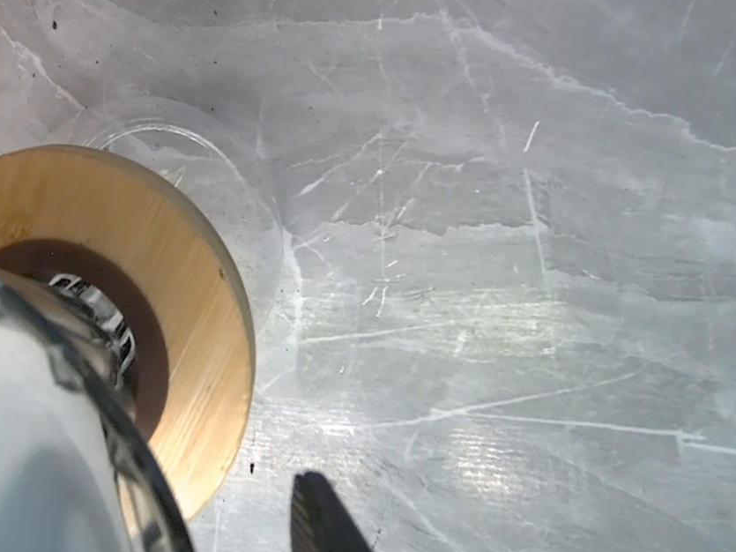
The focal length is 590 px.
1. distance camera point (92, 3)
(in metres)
0.222 m
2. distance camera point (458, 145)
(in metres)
0.254 m
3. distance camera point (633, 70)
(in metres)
0.252 m
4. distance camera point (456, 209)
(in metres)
0.262 m
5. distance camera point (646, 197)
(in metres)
0.266 m
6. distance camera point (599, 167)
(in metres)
0.262 m
